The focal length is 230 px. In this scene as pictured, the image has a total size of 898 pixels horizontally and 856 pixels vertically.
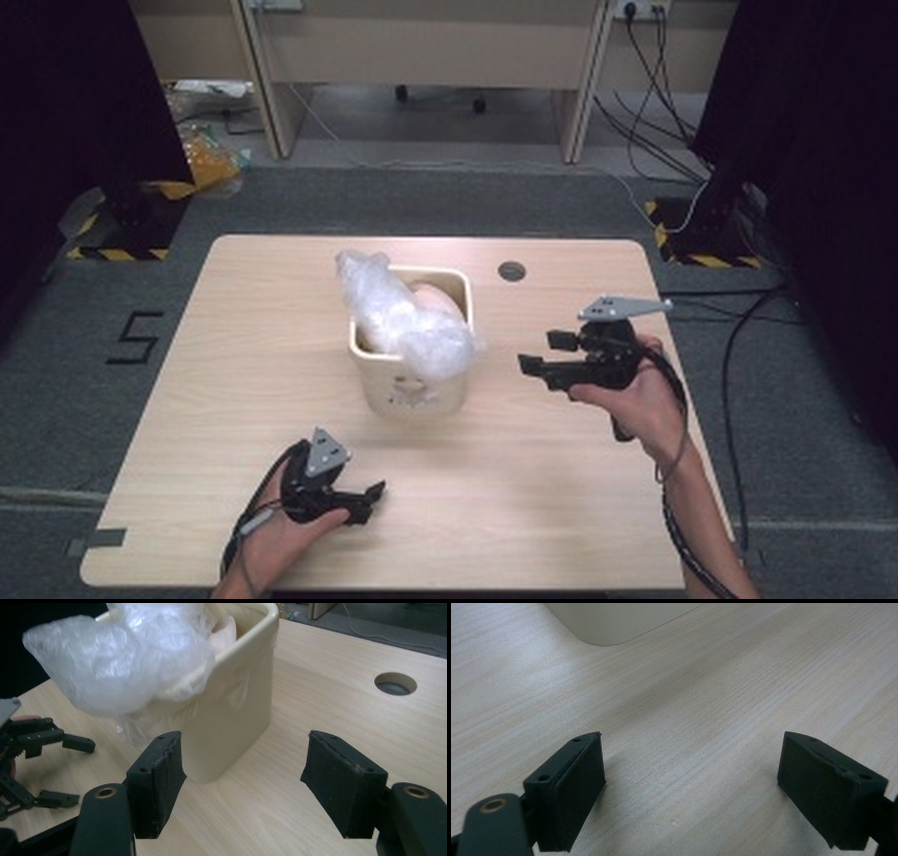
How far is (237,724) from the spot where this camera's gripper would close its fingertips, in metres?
0.128

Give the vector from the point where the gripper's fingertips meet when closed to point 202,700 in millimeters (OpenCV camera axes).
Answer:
(-24, -29, 65)

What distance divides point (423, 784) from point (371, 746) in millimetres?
59

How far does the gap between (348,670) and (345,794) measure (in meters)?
0.332

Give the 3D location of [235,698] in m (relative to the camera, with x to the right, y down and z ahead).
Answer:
(0.011, -0.028, 0.209)

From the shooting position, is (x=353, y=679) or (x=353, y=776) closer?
(x=353, y=776)

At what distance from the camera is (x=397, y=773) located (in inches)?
9.47

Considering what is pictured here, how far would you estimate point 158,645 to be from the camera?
0.529ft

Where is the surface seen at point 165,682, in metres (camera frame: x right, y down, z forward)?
(-0.039, -0.032, 0.154)

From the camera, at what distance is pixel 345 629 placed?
1.539 m

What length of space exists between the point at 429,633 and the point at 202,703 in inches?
71.63

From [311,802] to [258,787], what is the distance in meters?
0.058

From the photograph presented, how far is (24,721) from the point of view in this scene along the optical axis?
0.933 feet

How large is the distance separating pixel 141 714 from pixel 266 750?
16.7 cm

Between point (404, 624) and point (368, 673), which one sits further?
point (404, 624)

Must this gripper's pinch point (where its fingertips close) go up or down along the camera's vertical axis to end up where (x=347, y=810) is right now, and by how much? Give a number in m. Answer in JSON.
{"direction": "down", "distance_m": 0.019}

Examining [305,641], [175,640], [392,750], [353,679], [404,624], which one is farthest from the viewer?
[404,624]

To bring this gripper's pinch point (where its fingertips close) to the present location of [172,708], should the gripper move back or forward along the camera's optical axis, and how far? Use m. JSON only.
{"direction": "forward", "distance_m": 0.050}

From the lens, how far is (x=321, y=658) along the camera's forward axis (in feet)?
1.237

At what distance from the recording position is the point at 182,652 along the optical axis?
16.0 centimetres

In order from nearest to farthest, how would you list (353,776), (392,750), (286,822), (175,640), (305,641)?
1. (353,776)
2. (175,640)
3. (286,822)
4. (392,750)
5. (305,641)

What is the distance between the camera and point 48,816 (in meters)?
0.283

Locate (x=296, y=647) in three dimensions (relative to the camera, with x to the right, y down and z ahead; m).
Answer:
(0.131, -0.146, 0.407)

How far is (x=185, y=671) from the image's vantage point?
160mm

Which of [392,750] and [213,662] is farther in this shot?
[392,750]

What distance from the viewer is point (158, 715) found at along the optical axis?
16.5cm

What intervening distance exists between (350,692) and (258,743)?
0.153 metres
